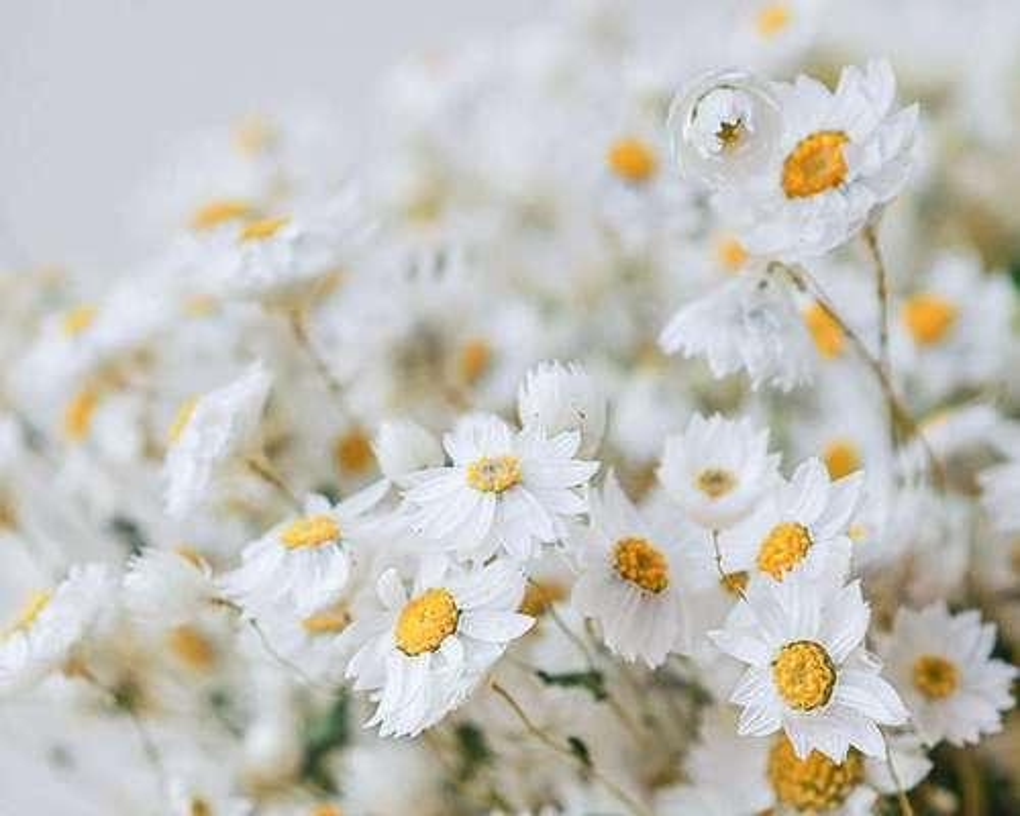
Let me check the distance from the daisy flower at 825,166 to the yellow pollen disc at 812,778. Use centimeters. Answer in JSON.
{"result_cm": 5.8}
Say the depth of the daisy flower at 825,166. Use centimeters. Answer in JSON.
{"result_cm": 24.1}
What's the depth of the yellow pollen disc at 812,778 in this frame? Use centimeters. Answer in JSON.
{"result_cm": 24.3}
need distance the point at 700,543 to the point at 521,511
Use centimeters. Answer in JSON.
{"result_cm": 2.5}
